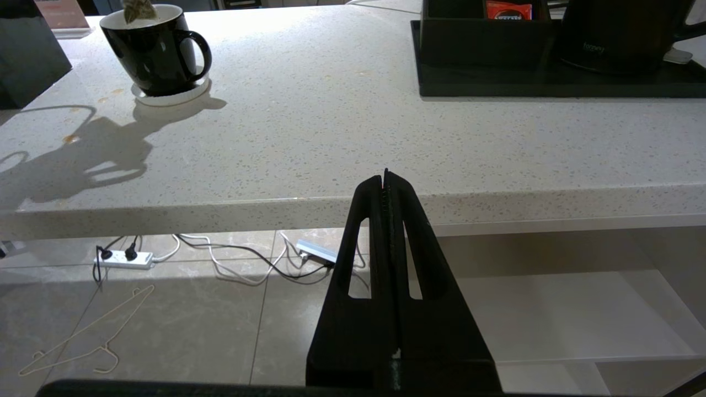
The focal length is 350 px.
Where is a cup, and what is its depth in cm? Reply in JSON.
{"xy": [153, 48], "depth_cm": 40.1}
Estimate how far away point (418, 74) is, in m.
0.462
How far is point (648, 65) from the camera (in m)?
0.439
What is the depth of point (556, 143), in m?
0.354
